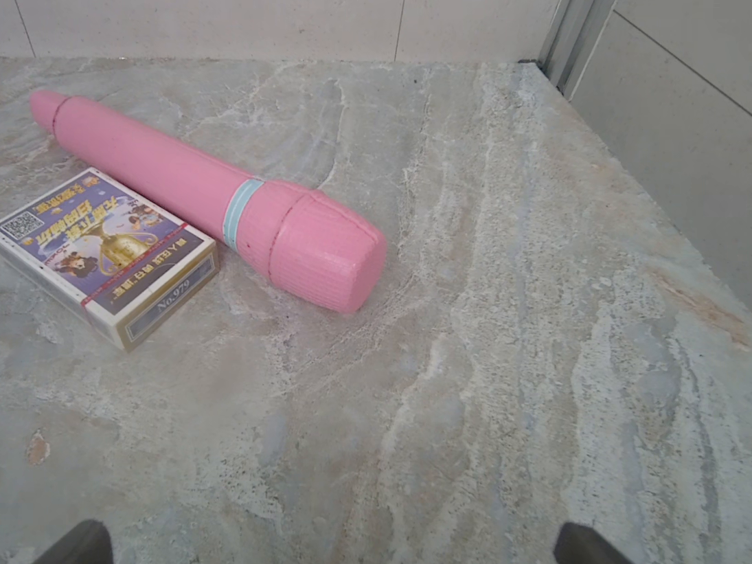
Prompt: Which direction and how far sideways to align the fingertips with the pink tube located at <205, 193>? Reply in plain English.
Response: I'd say 62mm to the left.

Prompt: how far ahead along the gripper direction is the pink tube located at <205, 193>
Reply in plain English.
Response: Estimated 151mm.

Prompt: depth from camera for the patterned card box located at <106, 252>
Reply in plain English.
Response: 209mm or so.

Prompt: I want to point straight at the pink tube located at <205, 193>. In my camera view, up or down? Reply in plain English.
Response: Go up to aim at the pink tube located at <205, 193>.

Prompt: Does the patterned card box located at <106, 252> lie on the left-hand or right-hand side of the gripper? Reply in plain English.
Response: For the patterned card box located at <106, 252>, it's left.

